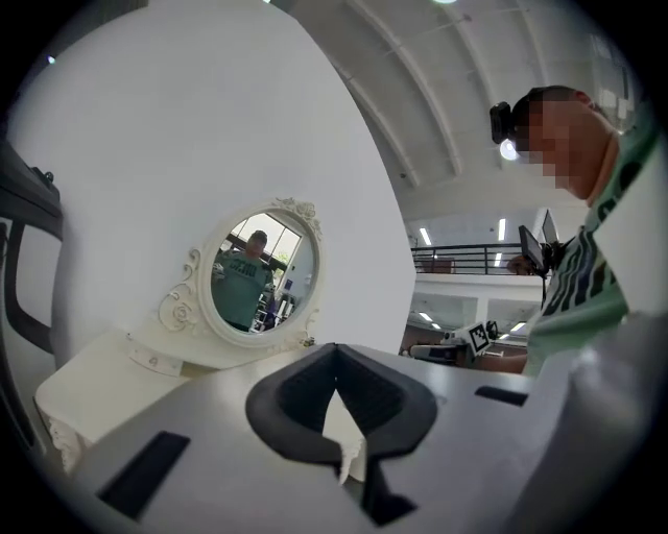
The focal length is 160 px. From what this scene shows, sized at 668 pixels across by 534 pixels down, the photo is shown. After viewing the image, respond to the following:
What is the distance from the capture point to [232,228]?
0.542 m

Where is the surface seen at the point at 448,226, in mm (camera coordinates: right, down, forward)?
(3893, -1370, 4601)

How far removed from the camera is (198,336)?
17.67 inches

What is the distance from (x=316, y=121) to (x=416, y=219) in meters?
4.876

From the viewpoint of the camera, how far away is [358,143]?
110.2 cm

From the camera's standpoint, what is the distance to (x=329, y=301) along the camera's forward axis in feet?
2.826

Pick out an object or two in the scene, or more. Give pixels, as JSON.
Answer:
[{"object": "mirror", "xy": [256, 276]}]

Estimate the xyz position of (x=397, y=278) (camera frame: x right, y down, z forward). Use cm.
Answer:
(62.8, 12.0, 150.2)

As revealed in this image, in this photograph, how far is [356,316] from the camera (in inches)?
40.56

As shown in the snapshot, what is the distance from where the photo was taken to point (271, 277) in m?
0.689

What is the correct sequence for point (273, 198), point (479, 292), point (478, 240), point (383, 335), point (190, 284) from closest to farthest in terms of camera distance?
point (190, 284), point (273, 198), point (383, 335), point (479, 292), point (478, 240)

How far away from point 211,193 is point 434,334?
25.114 feet

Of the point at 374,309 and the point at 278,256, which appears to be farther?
the point at 374,309

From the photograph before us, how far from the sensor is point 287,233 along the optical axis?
0.730m

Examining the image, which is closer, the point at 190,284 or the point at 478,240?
the point at 190,284

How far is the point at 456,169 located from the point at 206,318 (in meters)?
6.193

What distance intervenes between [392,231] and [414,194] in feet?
15.005

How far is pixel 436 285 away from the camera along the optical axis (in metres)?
3.215
